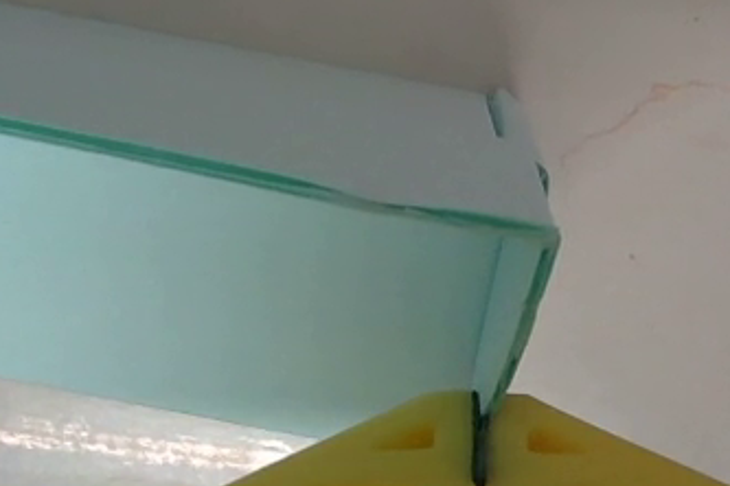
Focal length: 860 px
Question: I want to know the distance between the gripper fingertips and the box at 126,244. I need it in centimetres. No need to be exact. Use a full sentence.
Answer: From the fingertips, the distance to the box at 126,244 comes to 5 cm.

